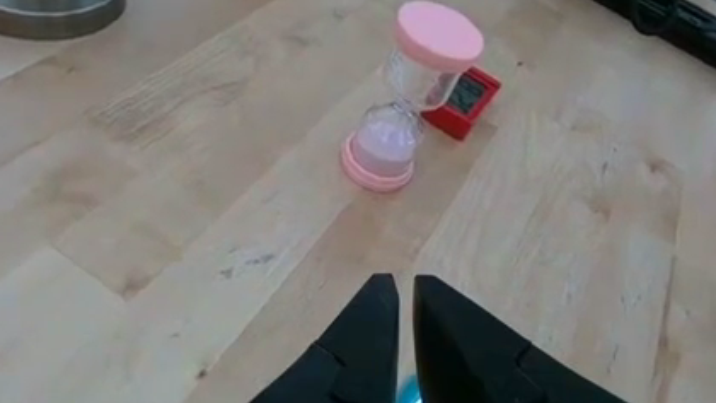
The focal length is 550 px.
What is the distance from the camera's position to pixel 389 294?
3.77 inches

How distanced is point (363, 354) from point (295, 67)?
12.47 inches

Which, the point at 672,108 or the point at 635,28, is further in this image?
the point at 635,28

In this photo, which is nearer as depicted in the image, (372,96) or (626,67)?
(372,96)

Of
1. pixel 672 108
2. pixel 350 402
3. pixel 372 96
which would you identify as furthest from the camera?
pixel 672 108

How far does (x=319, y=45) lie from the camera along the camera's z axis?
389 millimetres

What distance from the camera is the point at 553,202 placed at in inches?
14.11

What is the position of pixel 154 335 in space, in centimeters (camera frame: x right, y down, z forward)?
(-8.6, 5.6, 23.1)

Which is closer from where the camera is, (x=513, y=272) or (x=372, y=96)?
(x=513, y=272)

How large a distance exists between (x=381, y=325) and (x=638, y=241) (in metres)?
0.330

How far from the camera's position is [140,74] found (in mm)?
322

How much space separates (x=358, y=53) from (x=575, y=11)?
0.894 ft

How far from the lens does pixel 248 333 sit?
0.244 meters

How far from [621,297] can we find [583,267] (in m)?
0.027

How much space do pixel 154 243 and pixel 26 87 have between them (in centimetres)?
12.0

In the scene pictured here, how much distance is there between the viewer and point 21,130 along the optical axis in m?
0.273

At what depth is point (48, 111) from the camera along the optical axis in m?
0.286

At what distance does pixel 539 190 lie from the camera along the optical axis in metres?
0.362

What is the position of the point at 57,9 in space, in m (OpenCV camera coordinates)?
(-0.172, -0.110, 0.310)

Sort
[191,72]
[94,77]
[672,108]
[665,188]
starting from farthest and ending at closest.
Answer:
[672,108] → [665,188] → [191,72] → [94,77]

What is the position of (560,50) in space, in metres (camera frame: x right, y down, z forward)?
(0.178, -0.133, 0.486)

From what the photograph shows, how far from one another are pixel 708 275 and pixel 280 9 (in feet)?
1.127

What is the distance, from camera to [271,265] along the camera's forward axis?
269mm
